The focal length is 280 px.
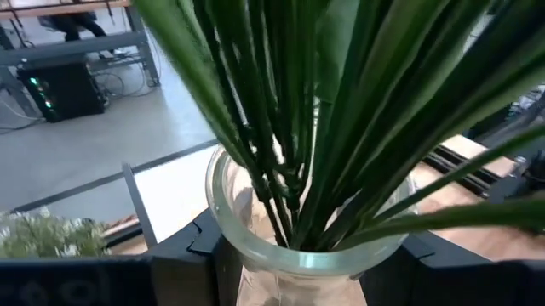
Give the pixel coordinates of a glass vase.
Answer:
(304, 261)

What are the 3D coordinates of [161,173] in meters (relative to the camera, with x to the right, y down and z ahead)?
(-0.181, 0.030, 0.441)

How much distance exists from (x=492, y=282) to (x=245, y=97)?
0.055 metres

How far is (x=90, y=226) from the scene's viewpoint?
1.149ft

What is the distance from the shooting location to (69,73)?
221.3 cm

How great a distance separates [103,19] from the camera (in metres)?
2.717

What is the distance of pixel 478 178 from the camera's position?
61.5 cm

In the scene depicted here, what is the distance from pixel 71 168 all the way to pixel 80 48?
107.7cm

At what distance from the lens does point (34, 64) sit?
2.098m

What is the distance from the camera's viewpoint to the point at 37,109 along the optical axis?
2366 mm

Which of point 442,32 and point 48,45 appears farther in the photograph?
point 48,45

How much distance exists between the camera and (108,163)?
1959mm

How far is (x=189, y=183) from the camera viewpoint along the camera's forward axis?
424 mm

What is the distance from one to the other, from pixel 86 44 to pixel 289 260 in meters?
2.919

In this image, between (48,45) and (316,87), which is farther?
(48,45)

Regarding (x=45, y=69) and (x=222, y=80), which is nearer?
(x=222, y=80)

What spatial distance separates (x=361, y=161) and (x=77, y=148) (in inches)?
100.07

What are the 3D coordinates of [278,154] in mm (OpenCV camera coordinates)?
(1, 0, 73)
